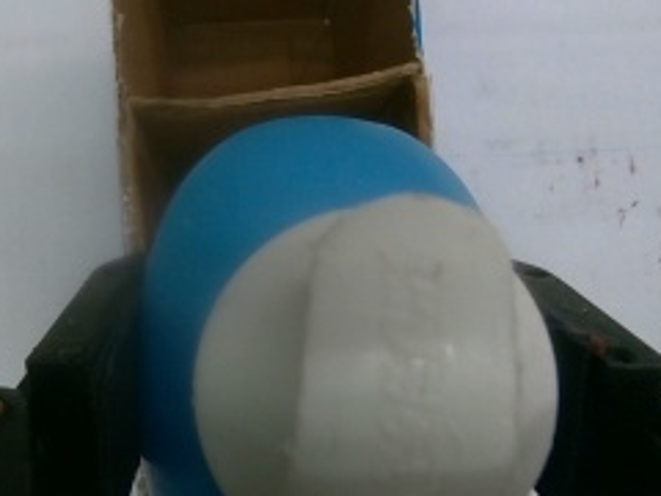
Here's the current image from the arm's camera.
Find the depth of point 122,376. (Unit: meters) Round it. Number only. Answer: 0.07
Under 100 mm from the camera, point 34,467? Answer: yep
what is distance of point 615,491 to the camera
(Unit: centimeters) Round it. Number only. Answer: 8
